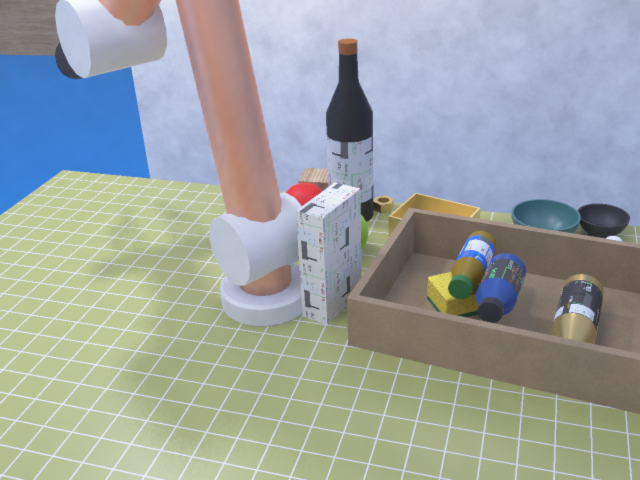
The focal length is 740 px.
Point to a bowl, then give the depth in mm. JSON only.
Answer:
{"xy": [546, 215], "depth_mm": 1213}

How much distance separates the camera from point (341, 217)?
0.966m

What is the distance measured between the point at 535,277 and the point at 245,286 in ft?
1.392

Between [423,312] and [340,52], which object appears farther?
[340,52]

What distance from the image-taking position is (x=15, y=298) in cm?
109.6

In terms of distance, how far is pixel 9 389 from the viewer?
920mm

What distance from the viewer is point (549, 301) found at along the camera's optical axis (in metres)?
1.030

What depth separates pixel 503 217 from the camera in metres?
1.251

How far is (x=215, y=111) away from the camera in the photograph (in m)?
0.918

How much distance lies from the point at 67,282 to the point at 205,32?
1.541 feet

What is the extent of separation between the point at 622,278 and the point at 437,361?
12.49 inches

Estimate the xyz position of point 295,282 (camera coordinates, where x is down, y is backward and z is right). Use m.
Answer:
(0.060, -1.040, -0.034)

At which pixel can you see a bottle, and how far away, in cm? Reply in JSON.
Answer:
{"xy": [350, 130], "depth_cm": 116.4}

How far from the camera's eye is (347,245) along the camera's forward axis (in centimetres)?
100.0

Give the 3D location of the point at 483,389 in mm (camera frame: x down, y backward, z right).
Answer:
(179, -885, 196)

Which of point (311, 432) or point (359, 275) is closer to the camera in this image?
point (311, 432)

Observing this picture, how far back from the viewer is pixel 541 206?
121.3 cm

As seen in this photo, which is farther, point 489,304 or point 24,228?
point 24,228

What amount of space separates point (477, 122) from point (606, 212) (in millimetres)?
419
